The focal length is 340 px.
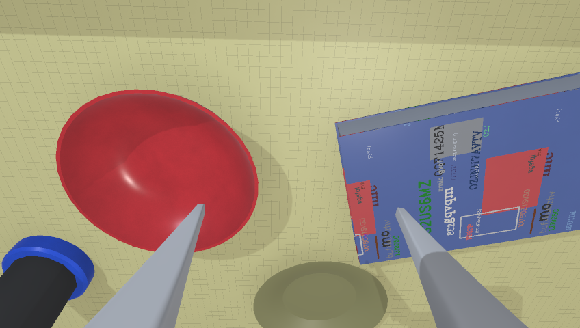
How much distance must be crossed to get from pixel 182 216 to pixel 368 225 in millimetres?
186

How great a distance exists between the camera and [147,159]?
1.057 ft

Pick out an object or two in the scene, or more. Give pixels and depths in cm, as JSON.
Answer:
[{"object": "plate", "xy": [321, 297], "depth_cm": 43.0}, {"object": "book", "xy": [466, 168], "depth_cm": 30.2}, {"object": "bowl", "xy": [155, 168], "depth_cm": 32.8}]

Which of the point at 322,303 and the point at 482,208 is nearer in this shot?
the point at 482,208

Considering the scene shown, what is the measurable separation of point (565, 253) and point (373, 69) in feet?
1.089

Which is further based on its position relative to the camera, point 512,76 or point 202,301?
point 202,301

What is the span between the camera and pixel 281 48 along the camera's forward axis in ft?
0.900

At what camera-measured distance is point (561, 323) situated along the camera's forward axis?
1.545 ft

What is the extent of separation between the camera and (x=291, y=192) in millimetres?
349

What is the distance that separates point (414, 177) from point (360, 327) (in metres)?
0.246

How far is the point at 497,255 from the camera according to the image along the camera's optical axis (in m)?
0.400

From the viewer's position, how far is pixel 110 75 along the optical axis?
0.933ft

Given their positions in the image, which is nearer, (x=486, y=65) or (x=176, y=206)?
(x=486, y=65)

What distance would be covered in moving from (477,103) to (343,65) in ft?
0.381

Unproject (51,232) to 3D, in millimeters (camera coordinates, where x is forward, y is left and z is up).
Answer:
(374, 261, -75)

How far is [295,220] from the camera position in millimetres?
369

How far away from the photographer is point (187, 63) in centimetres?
28.0

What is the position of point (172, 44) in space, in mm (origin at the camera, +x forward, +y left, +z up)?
(272, 94, 95)
